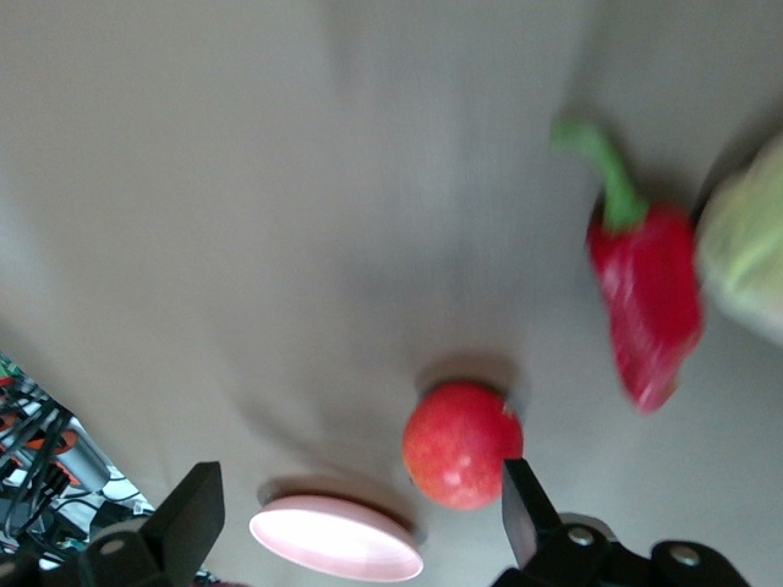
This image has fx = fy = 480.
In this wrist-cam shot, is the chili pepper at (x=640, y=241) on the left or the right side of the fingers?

Should be right.

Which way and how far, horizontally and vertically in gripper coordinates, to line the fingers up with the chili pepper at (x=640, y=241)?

It's 0.111 metres right and 0.078 metres up.

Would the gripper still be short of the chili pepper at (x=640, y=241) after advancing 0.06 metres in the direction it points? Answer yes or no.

no

